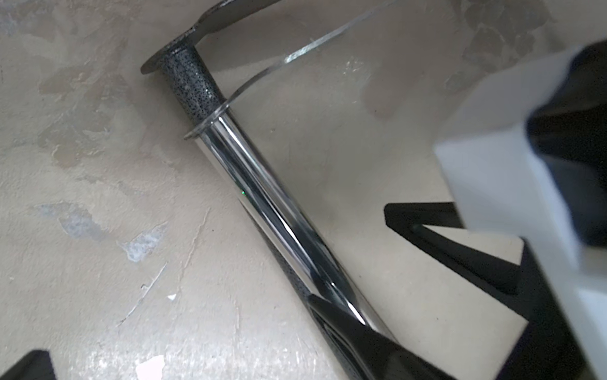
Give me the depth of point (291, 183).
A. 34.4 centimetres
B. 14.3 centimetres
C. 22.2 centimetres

C

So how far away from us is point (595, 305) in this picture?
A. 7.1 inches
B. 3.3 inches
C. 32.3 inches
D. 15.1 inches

B

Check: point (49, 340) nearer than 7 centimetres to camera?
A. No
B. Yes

A

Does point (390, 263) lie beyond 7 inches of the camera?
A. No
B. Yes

B

